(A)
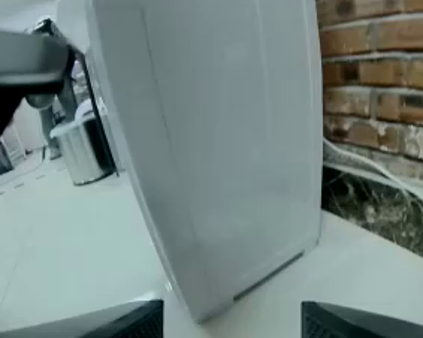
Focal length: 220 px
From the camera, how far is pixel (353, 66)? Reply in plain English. I'd say 0.363 meters.
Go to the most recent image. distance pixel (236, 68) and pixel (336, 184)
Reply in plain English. They're about 0.365 meters apart.
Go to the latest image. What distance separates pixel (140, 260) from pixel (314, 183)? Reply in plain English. Straight line: 0.403 meters.
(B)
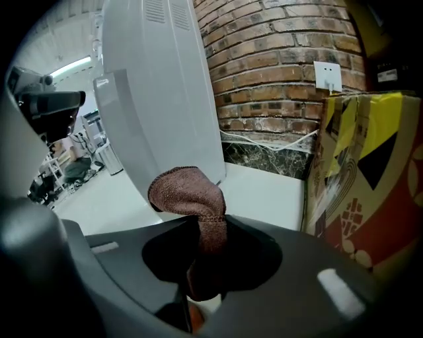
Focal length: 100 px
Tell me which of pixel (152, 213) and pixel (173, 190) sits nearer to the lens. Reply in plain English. Should be pixel (173, 190).
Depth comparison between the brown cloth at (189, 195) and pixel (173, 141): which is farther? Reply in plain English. Pixel (173, 141) sits farther back.
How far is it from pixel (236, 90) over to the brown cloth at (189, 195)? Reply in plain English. Around 0.432 meters.
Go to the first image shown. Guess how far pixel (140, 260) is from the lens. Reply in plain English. The camera is 0.477 meters from pixel (140, 260).
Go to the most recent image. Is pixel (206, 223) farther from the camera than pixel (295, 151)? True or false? false
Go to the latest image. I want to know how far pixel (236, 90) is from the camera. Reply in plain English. The depth is 0.341 meters.
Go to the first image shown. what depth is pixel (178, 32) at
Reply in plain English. Looks like 0.193 meters.
